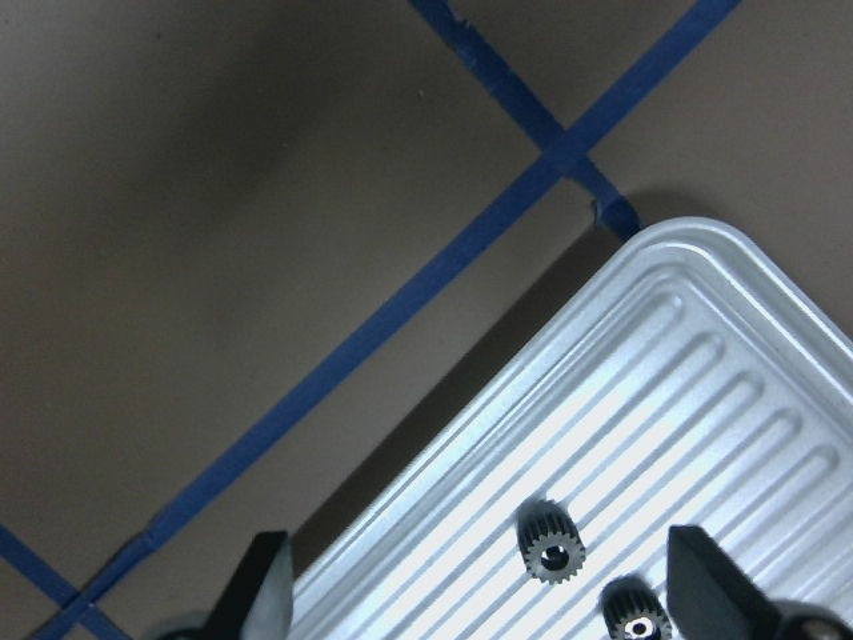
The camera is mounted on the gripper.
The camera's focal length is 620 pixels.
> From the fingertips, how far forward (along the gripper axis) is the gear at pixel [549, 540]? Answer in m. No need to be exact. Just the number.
0.05
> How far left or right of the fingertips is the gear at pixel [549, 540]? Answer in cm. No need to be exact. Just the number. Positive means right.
3
